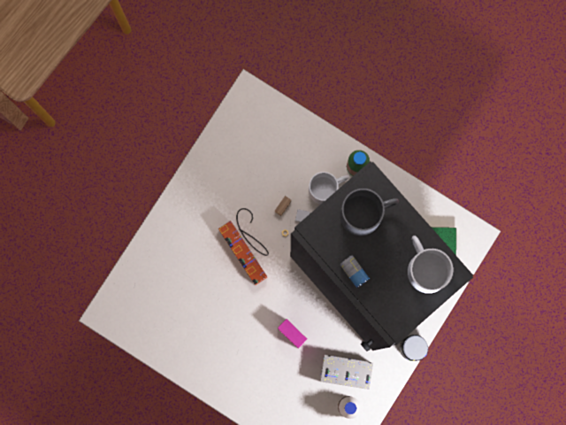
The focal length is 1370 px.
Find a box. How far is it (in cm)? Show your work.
Pixel: (346, 372)
Edge pixels: (322, 368), (371, 376)
Apparent span = sqrt((371 - 322)**2 + (376 - 368)**2) = 50 px
Physical span ~ 12.3 cm
Distance from the camera = focal length * physical span / apparent span = 1370 * 12.3 / 50 = 337.0 cm
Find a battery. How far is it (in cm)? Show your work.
Pixel: (354, 271)
Edge pixels: (345, 259), (363, 283)
Apparent span = sqrt((363 - 345)**2 + (283 - 259)**2) = 30 px
Physical span ~ 6.1 cm
Distance from the camera = focal length * physical span / apparent span = 1370 * 6.1 / 30 = 278.6 cm
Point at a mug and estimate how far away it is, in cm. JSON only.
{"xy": [324, 186], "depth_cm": 354.3}
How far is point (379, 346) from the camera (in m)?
3.15
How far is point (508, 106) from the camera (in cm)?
432.1
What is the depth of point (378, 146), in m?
4.31
